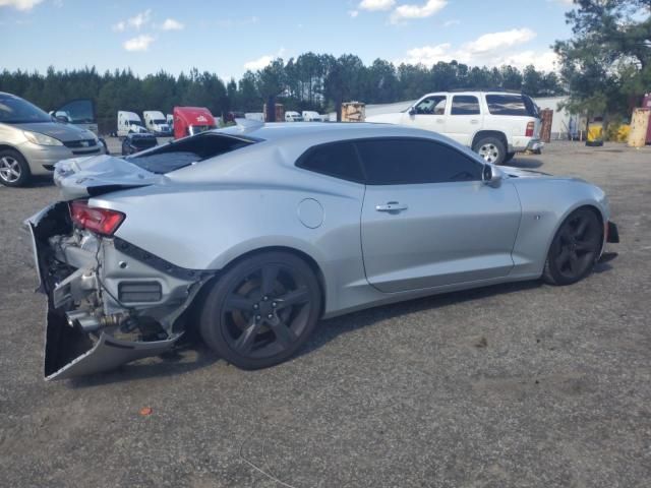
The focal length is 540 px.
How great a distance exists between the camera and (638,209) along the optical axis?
27.9ft

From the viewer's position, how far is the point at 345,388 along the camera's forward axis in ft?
10.2

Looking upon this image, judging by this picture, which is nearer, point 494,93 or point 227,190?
point 227,190

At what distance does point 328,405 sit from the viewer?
2955mm

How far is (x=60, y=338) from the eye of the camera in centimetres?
331

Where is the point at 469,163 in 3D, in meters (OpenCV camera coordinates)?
(1.11, -0.62, 4.18)

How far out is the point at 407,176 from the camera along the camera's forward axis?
3.90 meters

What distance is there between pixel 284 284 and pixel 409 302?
1388mm

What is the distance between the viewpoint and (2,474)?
2.40 m

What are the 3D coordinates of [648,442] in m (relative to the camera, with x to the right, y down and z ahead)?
(1.55, 0.96, 2.61)

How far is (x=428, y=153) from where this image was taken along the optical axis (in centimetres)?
405

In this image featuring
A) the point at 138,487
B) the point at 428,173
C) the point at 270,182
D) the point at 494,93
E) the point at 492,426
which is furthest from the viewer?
the point at 494,93

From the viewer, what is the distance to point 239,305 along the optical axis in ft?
10.5

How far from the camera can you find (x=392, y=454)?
253 cm

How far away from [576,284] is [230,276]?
3.29m

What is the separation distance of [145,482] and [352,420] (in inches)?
40.6

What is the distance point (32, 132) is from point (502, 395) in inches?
379

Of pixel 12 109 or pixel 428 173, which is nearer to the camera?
pixel 428 173

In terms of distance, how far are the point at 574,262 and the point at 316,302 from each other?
8.62ft

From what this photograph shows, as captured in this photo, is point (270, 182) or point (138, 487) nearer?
point (138, 487)

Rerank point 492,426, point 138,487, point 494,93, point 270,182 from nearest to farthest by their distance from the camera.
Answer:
point 138,487 → point 492,426 → point 270,182 → point 494,93

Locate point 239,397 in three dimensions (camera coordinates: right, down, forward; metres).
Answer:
(-0.48, 0.85, 3.03)

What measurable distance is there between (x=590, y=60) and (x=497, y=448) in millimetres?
35850
